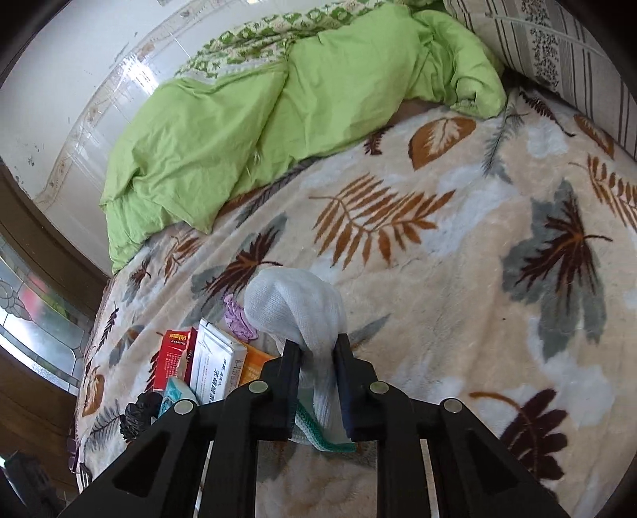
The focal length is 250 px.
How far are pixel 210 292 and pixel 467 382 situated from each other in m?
0.284

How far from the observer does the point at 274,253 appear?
0.276 metres

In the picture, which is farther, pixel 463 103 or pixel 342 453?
pixel 463 103

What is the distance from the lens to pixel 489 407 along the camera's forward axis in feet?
0.328

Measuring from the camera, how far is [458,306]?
0.141m

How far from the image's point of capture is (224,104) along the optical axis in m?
0.343

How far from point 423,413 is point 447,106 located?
490mm

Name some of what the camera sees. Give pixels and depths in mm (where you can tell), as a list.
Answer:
- white mesh cloth (295, 311)
- green quilt (279, 112): 363 mm
- small purple scrap (237, 319): 222 mm

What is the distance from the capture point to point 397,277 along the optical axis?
0.608ft

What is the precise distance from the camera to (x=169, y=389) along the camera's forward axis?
162mm

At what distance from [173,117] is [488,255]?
1.718 feet

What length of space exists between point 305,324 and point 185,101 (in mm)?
508

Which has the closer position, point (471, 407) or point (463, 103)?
point (471, 407)

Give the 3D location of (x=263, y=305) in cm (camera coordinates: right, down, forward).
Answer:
(-2.2, 1.4, 10.7)

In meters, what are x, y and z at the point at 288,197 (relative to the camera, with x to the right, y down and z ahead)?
(-0.037, -0.111, 0.340)

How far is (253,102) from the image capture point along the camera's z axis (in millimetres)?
335

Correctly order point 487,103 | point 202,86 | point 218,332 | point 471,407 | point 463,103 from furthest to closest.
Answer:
point 202,86, point 463,103, point 487,103, point 218,332, point 471,407

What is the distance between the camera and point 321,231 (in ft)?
0.859
